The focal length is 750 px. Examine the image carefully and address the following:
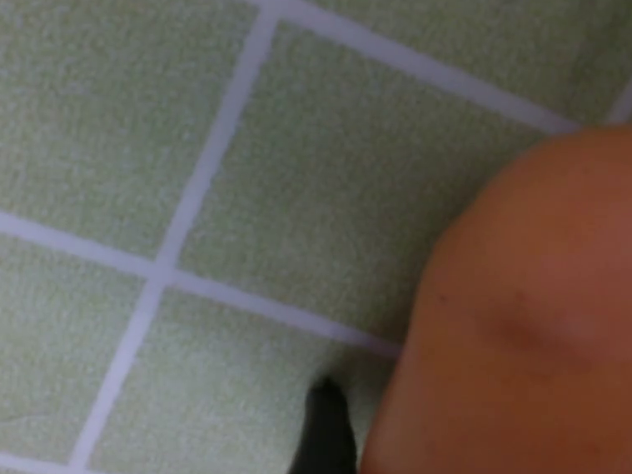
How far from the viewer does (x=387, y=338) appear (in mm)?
112

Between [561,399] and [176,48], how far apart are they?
0.189ft

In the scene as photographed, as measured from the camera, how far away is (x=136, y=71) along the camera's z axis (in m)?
0.09

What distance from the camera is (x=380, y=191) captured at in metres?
0.10

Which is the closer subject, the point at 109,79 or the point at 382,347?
the point at 109,79

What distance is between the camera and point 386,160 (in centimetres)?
10.0

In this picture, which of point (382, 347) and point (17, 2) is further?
point (382, 347)

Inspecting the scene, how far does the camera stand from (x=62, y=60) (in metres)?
0.09

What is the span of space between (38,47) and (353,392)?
0.217 ft

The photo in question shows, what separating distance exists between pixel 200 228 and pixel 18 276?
0.082 ft

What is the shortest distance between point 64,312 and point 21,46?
0.04 meters

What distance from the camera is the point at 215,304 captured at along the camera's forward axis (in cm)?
10.5

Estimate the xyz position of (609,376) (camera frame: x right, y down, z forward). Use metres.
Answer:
(0.029, 0.014, 0.078)

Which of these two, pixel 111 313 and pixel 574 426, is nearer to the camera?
pixel 574 426

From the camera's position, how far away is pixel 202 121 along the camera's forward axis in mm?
93

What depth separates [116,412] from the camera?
0.360 feet

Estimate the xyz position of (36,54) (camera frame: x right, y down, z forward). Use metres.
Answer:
(-0.032, -0.021, 0.086)

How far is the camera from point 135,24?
3.43 inches

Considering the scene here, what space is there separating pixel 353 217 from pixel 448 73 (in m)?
0.02

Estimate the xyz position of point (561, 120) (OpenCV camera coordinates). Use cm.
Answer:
(3.2, -1.5, 10.2)
